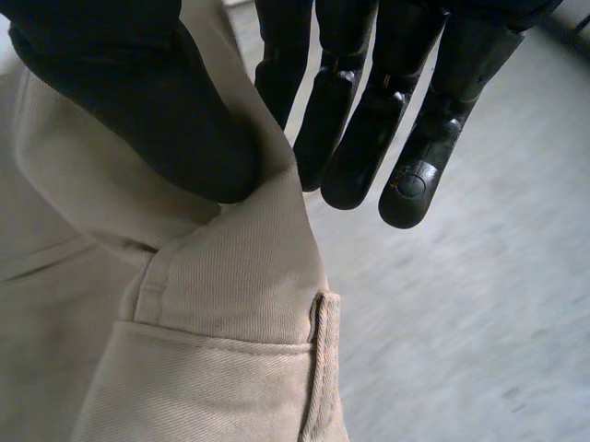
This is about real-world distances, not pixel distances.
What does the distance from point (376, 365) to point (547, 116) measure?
0.744 metres

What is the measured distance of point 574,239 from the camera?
0.702 metres

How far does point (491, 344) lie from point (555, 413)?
0.407 ft

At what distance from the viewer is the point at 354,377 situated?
563 mm

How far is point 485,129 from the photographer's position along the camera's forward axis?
0.839 m

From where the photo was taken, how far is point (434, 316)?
615 millimetres

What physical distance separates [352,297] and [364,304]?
2.3 cm

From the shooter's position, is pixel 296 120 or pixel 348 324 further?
pixel 296 120

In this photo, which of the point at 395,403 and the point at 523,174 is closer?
the point at 395,403

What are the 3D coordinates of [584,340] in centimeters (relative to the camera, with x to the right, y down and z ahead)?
(49.1, 20.6, 60.5)

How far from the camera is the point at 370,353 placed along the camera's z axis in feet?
1.908

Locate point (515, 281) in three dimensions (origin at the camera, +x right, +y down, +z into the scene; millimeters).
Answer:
(408, 116, 656)

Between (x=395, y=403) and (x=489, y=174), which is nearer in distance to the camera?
(x=395, y=403)

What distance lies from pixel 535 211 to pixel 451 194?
17.3 cm

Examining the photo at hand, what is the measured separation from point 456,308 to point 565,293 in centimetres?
21.0

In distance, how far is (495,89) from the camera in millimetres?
910

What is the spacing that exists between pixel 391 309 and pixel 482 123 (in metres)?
0.524

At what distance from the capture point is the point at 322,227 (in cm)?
67.5

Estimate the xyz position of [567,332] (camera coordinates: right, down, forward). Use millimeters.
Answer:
(469, 196, 612)

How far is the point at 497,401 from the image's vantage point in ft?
1.829

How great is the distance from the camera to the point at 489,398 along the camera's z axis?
56.0 cm
